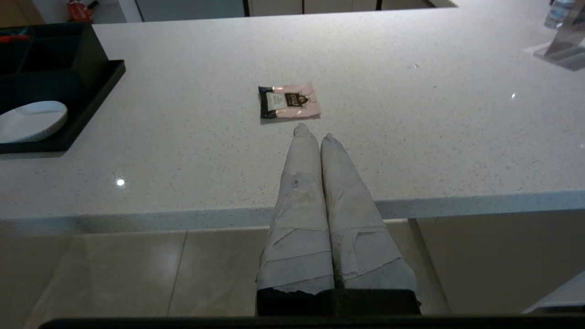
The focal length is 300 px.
[request] What's the depth to point x=93, y=245 (cm)?
[reply] 128.4
[request] Tell me the distance between the camera and the pinkish tea sachet at x=289, y=100. (in cm)
[reply] 46.6
[request] Would you say point x=411, y=249 is behind point x=82, y=225, depth-wise, from the camera's view?
[reply] Yes
[request] camera to point x=465, y=128 distance pls
(in cm)
[reply] 41.0
[request] Check whether the distance from the camera to point x=23, y=297 exceeds 86 centimetres.
[reply] Yes
[request] which is deeper point x=11, y=112 or point x=442, y=60
[reply] point x=442, y=60
[request] If you stretched a string from the pinkish tea sachet at x=289, y=100 straight to point x=23, y=297, how long would it be (cm)?
[reply] 133.2
[request] In the actual world, point x=465, y=128 is how far from point x=442, y=60 (cm)?
[reply] 20.0
